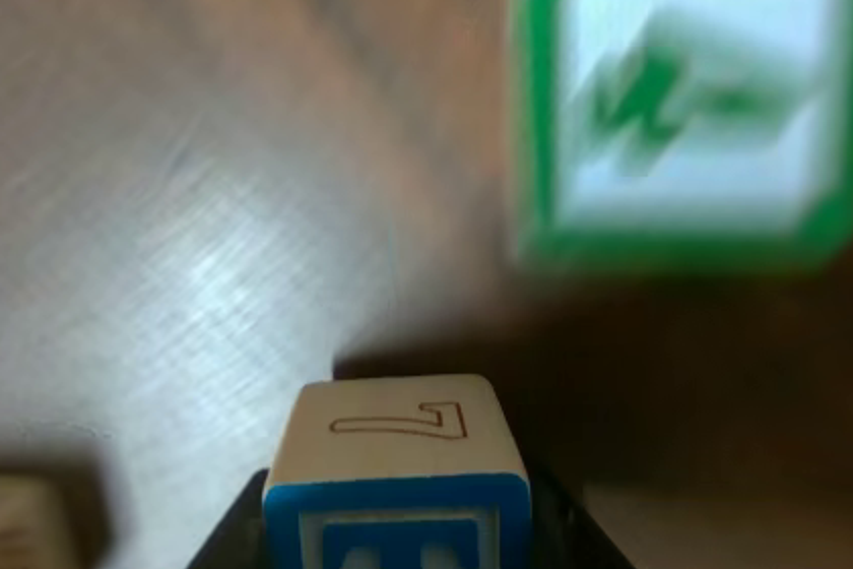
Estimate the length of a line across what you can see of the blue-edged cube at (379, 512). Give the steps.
Real span ≈ 2.9 cm
Edges: (265, 512), (529, 512)
Span in pixels = 529 − 265 = 264 px
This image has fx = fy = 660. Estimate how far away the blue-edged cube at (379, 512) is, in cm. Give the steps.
Distance from the camera = focal length × real span / span in pixels = 660 × 2.9 / 264 = 7.2 cm
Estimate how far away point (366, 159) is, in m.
0.098
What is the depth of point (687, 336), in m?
0.094
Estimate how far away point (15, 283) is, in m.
0.117
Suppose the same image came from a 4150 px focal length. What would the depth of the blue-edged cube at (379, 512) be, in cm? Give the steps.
Distance from the camera = focal length × real span / span in pixels = 4150 × 2.9 / 264 = 45.6 cm
